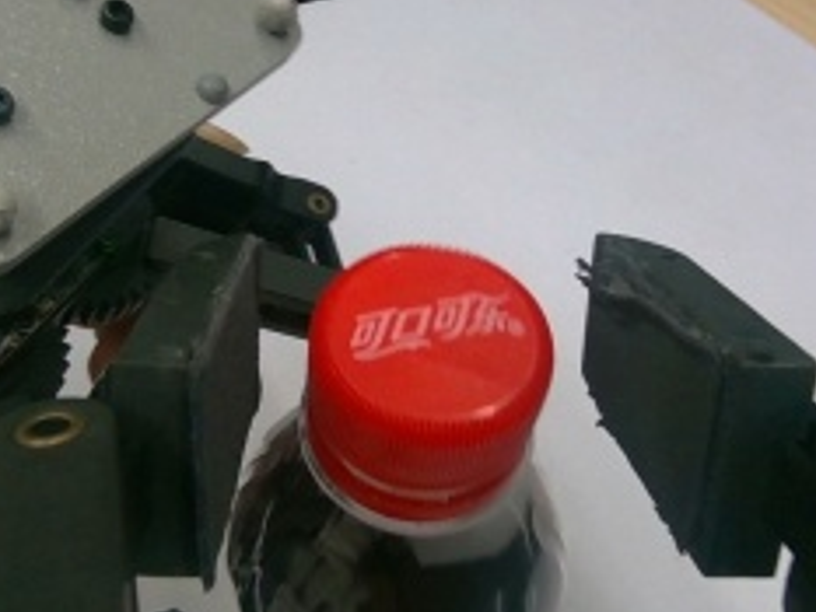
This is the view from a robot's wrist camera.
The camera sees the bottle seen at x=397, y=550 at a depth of 11.0 centimetres.
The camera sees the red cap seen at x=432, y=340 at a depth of 10.2 centimetres.
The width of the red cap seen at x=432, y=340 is 3.1 centimetres.
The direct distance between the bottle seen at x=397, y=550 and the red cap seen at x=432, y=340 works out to 3.3 centimetres.
